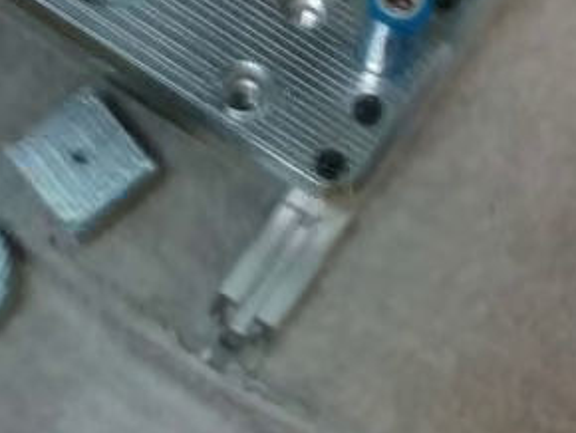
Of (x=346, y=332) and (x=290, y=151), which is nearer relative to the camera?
(x=290, y=151)

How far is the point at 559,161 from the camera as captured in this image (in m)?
0.457

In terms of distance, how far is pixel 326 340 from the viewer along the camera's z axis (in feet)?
1.454

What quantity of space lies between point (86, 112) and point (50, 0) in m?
0.043

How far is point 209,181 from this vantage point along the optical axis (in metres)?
0.454

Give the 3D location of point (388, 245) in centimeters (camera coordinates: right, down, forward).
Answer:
(3.7, 1.1, 45.0)

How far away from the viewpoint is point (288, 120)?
398mm

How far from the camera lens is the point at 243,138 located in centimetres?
39.8

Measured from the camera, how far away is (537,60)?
0.464m

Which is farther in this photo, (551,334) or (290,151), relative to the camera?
(551,334)

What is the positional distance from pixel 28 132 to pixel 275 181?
0.091 metres

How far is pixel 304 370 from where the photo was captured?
1.446ft

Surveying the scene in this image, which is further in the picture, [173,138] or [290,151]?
[173,138]

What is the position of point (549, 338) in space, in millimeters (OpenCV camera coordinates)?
(93, 44, 445)

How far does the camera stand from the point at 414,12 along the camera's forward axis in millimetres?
356

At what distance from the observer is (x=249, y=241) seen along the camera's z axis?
45.0 cm

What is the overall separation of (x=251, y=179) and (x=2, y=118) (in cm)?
9.8

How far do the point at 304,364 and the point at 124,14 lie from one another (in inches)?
5.54

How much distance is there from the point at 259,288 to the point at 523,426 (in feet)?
0.349

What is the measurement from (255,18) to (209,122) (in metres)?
0.037

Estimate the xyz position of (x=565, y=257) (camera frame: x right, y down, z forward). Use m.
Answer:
(0.100, 0.015, 0.450)
